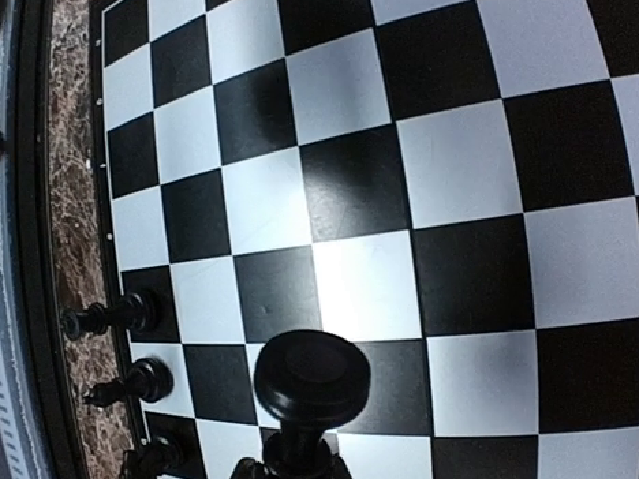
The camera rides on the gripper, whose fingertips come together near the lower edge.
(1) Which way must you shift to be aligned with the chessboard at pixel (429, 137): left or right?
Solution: Right.
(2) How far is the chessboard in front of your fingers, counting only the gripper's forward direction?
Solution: Approximately 6.5 cm.
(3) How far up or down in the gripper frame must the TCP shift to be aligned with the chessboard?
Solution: Up: 5.9 cm.
